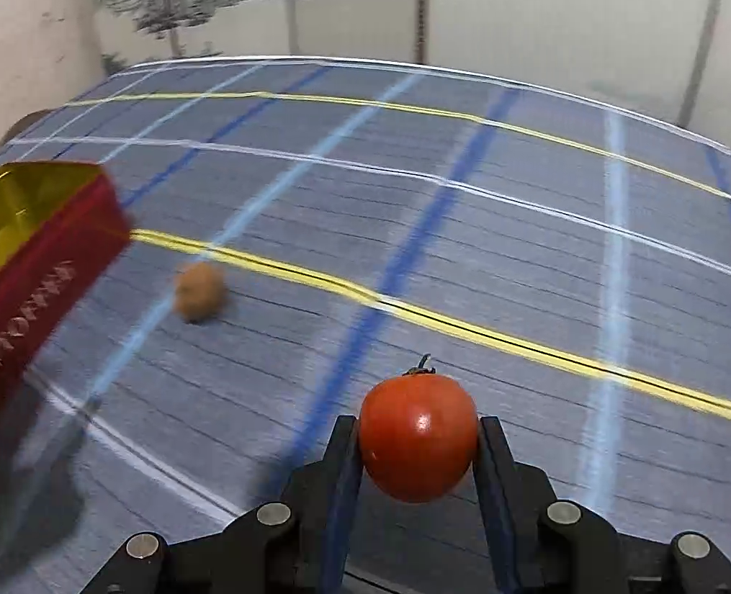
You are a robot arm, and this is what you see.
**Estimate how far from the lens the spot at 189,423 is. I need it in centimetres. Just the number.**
16.1

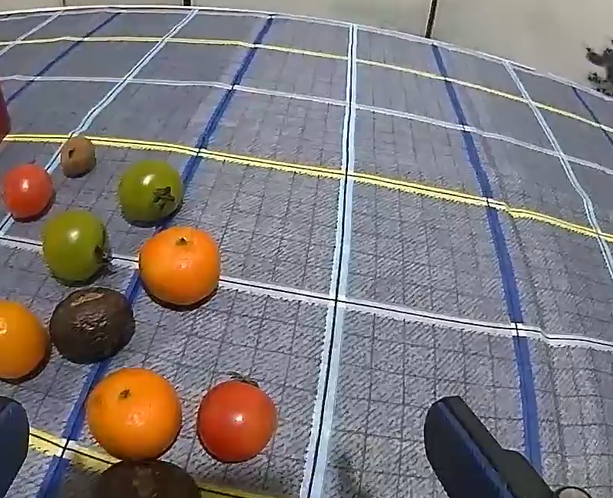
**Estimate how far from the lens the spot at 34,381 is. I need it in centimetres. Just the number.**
18.4

